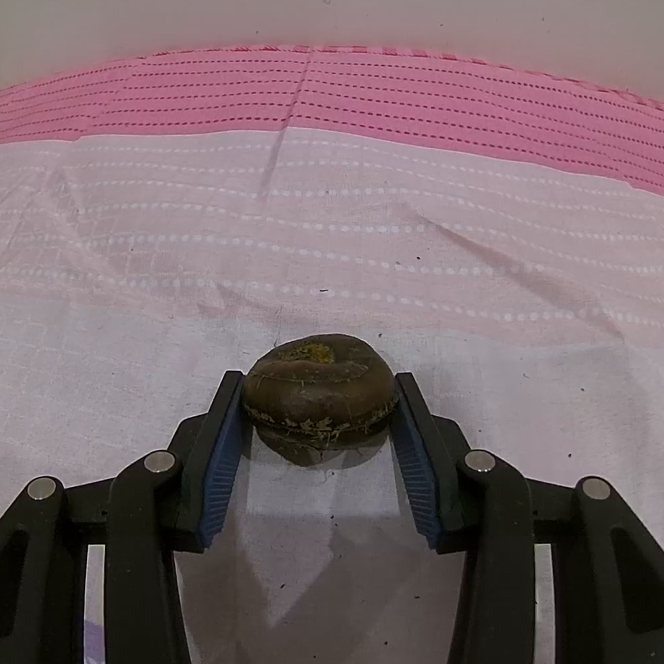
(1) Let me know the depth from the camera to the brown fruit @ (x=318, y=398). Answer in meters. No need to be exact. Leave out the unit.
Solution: 0.10
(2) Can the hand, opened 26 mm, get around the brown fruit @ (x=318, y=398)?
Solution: no
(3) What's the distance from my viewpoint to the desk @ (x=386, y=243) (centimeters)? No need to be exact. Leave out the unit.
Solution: 17
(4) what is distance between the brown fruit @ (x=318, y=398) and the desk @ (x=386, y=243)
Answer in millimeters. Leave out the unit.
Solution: 87
